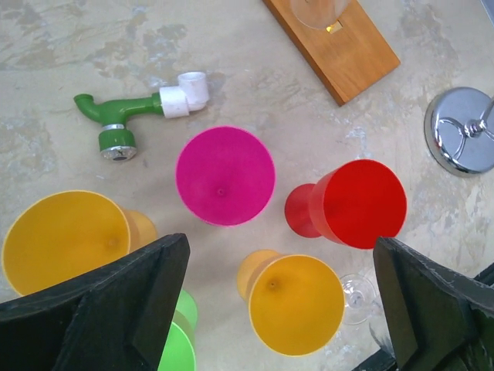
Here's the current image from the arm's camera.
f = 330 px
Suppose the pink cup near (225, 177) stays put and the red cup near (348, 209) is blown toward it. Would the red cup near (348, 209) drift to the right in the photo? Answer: No
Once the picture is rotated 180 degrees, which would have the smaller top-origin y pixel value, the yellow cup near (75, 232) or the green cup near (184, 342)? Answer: The green cup
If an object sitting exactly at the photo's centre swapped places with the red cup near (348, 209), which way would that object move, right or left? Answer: Right
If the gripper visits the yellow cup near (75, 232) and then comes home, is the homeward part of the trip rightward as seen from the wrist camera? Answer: Yes
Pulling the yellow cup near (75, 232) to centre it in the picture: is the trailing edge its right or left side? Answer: Left
